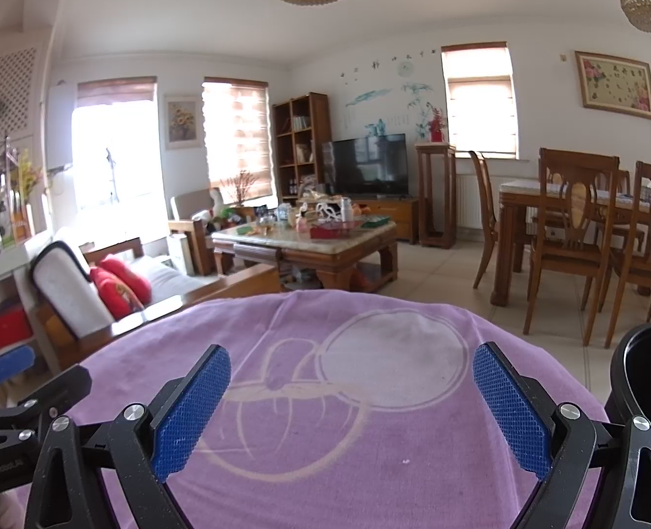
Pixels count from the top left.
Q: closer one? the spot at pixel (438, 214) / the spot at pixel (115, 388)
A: the spot at pixel (115, 388)
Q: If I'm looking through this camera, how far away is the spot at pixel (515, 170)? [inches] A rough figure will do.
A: about 105in
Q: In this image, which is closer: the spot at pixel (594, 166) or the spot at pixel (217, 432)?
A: the spot at pixel (217, 432)
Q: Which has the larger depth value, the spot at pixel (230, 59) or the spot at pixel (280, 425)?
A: the spot at pixel (230, 59)
